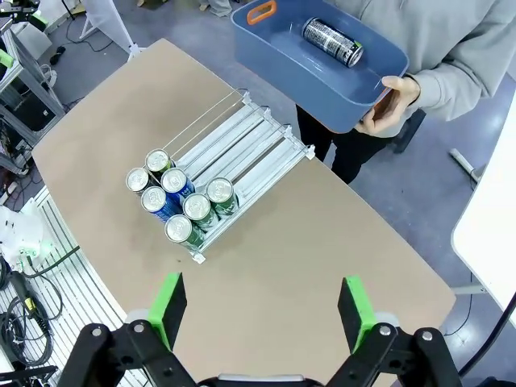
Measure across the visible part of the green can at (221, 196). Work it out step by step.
Actual size ~ 4.6 cm
Endpoints: (211, 202), (233, 191)
Apparent size = sqrt((233 - 211)**2 + (202 - 191)**2) = 25 px
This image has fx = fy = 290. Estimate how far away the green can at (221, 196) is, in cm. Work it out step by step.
Depth = focal length * actual size / apparent size = 290 * 4.6 / 25 = 53.4 cm
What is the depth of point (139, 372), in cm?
67.6
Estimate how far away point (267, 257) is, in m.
0.636
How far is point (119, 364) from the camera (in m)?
0.085
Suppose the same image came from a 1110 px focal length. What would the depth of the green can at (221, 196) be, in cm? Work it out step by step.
Depth = focal length * actual size / apparent size = 1110 * 4.6 / 25 = 204.2 cm
